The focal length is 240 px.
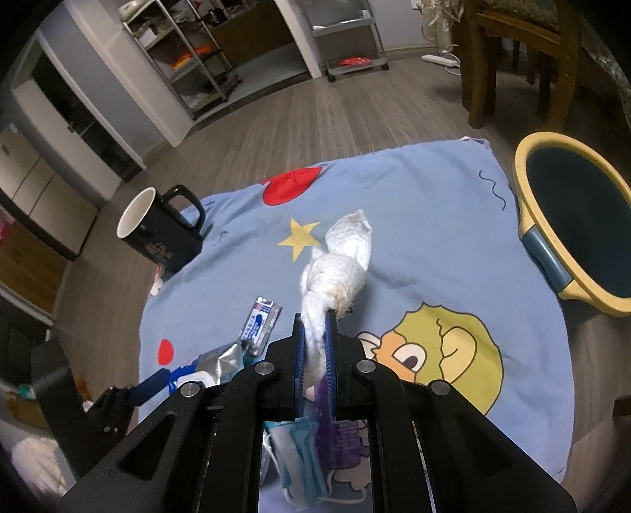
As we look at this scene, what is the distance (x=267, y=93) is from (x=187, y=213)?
4.552 feet

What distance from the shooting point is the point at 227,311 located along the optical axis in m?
0.260

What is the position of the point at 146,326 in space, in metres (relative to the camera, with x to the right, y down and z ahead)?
(-0.259, 0.099, 0.294)

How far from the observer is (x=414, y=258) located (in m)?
0.214

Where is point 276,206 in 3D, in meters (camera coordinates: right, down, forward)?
(-0.051, -0.070, 0.306)

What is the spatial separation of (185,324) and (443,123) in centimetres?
86.7

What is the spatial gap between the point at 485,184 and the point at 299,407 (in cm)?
27.1

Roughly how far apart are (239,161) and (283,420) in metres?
0.996

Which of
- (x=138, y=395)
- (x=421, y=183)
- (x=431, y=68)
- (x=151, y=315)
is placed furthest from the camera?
(x=431, y=68)

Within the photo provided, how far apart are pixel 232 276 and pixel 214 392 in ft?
0.747

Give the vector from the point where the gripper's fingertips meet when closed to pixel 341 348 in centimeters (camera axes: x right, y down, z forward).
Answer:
(0.9, -0.3, -3.9)

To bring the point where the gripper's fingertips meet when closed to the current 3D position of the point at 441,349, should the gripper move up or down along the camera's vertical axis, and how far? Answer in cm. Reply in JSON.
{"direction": "down", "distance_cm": 3.6}

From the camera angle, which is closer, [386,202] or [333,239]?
[333,239]

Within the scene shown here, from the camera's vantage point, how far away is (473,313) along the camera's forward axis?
169 mm

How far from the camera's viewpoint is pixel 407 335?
0.188 metres

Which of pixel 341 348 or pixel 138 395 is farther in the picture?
pixel 138 395

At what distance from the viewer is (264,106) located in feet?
3.795

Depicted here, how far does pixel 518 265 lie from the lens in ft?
0.548

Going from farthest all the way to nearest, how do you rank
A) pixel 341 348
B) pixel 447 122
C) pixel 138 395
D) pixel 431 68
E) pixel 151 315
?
pixel 431 68
pixel 447 122
pixel 151 315
pixel 138 395
pixel 341 348

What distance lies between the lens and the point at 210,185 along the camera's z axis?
897 millimetres

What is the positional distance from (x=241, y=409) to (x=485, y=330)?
19.0cm

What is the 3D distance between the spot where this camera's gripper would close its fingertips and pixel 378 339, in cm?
8.8

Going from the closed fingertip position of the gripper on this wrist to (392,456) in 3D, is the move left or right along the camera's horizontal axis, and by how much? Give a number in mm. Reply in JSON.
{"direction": "right", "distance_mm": 16}

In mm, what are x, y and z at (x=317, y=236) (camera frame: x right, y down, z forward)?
(1, -27, 262)

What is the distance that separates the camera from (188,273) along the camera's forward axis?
1.007 feet

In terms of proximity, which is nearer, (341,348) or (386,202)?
(341,348)

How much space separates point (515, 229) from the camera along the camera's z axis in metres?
0.180
